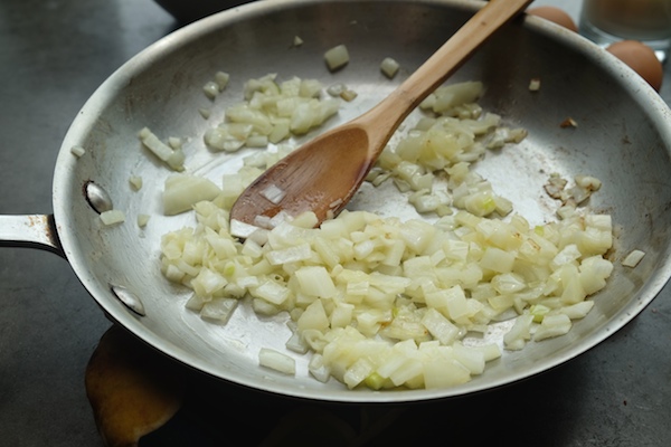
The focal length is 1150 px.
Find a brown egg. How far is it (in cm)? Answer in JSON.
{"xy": [640, 60], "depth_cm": 78.5}
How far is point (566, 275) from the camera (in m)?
0.66
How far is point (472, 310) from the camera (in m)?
0.65
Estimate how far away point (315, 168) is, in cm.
71.7
